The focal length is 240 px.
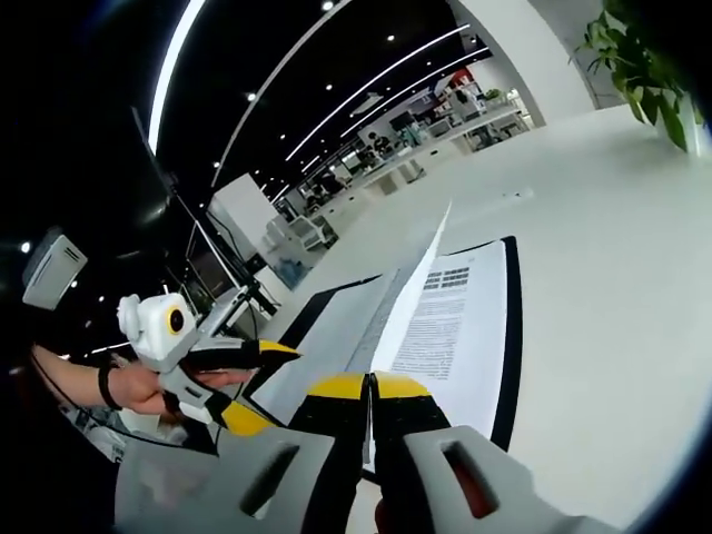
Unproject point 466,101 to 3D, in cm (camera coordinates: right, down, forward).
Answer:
(185.1, -310.8, 315.3)

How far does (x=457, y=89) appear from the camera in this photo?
10.064ft

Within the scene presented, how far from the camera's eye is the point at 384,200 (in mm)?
1074

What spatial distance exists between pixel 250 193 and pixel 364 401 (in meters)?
5.23

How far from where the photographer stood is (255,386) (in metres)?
0.39

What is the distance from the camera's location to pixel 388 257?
0.50 metres

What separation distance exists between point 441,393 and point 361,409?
125 millimetres

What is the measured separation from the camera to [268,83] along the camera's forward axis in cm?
210.1

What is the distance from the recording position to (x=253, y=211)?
4289mm

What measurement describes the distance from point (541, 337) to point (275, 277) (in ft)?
7.10

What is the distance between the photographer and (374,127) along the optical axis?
195.57 inches

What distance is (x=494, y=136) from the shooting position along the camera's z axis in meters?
3.16

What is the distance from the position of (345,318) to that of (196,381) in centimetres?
25.9

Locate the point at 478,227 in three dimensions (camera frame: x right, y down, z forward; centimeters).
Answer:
(19.4, -7.6, 36.2)

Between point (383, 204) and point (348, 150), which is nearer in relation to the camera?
point (383, 204)

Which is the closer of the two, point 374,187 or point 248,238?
point 374,187

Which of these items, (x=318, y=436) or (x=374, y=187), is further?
(x=374, y=187)
